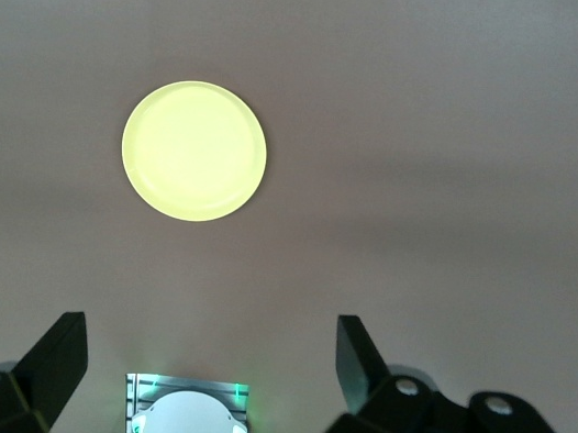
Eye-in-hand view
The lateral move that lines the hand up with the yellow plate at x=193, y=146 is 5.2cm to the left.
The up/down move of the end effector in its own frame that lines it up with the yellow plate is 4.5cm up.
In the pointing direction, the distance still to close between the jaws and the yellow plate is 40.2cm.
